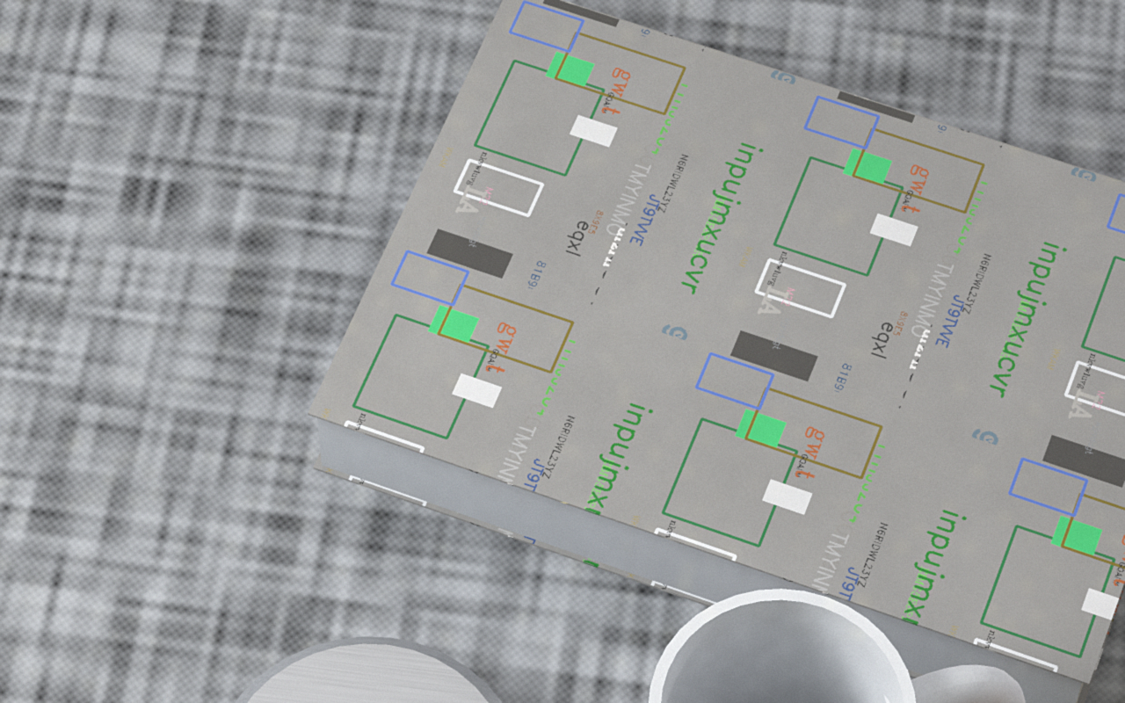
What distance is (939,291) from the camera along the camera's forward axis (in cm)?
110.9

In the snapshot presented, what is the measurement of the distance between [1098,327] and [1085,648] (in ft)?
0.326

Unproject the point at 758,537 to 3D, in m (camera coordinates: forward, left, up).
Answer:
(1.071, -0.053, -0.051)

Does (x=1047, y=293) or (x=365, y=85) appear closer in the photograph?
(x=1047, y=293)

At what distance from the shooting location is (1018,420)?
1.090m

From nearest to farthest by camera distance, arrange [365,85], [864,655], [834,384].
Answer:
[864,655] < [834,384] < [365,85]

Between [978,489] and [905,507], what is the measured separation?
21 millimetres

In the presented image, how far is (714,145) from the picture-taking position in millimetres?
1132

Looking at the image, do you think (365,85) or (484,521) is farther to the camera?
(365,85)

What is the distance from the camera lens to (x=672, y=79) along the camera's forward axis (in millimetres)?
1143

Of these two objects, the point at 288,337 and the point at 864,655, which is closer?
the point at 864,655

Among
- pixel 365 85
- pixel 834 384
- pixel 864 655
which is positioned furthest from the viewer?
pixel 365 85

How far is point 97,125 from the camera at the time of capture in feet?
3.850

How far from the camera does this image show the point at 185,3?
3.920 ft

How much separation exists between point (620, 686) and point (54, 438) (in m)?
0.178

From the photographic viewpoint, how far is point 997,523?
42.29 inches

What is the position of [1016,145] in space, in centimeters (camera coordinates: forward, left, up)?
(117.3, -13.5, 6.1)

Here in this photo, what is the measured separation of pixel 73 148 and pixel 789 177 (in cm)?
21.5

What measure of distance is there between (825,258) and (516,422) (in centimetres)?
10.2

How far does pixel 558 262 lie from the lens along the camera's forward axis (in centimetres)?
111.3

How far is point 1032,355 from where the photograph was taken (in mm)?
1100

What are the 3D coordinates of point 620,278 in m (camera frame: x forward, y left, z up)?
(1.111, -0.016, 0.021)

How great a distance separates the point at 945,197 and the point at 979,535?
10.8 centimetres
